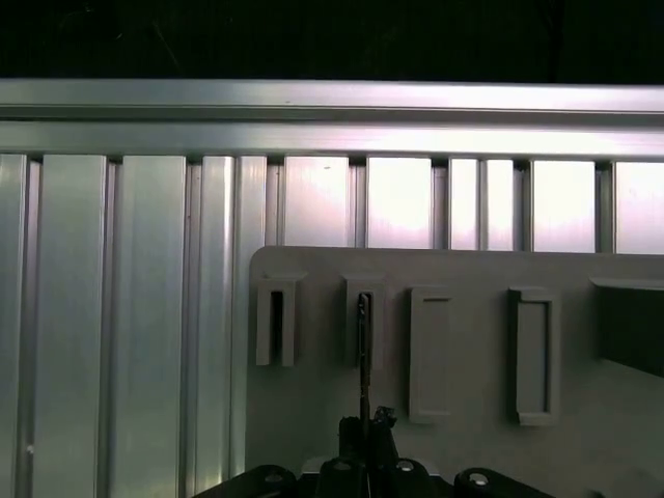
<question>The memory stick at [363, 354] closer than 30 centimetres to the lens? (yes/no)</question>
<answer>Yes</answer>
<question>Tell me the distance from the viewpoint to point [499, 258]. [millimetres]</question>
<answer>Around 188 millimetres</answer>
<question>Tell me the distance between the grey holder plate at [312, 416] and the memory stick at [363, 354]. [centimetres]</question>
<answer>Around 5.2 centimetres</answer>
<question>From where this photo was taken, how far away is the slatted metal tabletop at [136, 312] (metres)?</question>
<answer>Around 0.196 metres</answer>
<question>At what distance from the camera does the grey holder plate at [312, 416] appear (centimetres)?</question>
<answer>Around 18.9 centimetres</answer>
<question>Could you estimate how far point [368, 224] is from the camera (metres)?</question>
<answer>Around 0.195 metres</answer>
